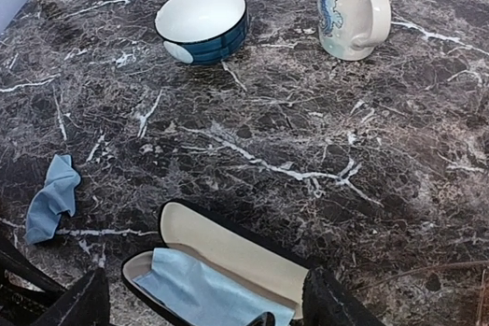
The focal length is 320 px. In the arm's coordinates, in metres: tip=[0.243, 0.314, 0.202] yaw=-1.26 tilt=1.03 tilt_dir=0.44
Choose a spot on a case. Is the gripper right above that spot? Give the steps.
Case: at (266, 269)
Going straight down, the gripper lands at: (251, 300)
Offset right in the picture ≈ 0.013 m
Offset up in the picture ≈ 0.025 m
Picture right, in the arm's axes = (cos(yaw), sin(yaw)) = (cos(-1.26), sin(-1.26)) = (0.306, -0.952)
Picture up, in the arm's axes = (-sin(yaw), cos(yaw)) = (0.952, 0.306)
Move = offset right × picture right + offset up × picture up = 0.013 × (0.306, -0.952) + 0.025 × (0.952, 0.306) = (0.028, -0.005) m
Target = tip + move = (0.243, 0.314) + (0.028, -0.005) = (0.271, 0.309) m
Length of the move = √(0.028² + (-0.005)²) = 0.028 m
Lined up (within 0.02 m)? 0.028 ≥ 0.02, so no
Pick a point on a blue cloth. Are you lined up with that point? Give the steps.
Blue cloth: at (206, 298)
Going straight down, the gripper lands at: (251, 300)
Offset right in the picture ≈ -0.037 m
Offset up in the picture ≈ 0.003 m
Picture right, in the arm's axes = (cos(yaw), sin(yaw)) = (cos(-1.26), sin(-1.26)) = (0.306, -0.952)
Picture up, in the arm's axes = (-sin(yaw), cos(yaw)) = (0.952, 0.306)
Move = offset right × picture right + offset up × picture up = -0.037 × (0.306, -0.952) + 0.003 × (0.952, 0.306) = (-0.008, 0.036) m
Target = tip + move = (0.243, 0.314) + (-0.008, 0.036) = (0.235, 0.350) m
Length of the move = √((-0.008)² + 0.036²) = 0.037 m
Lined up (within 0.02 m)? 0.037 ≥ 0.02, so no
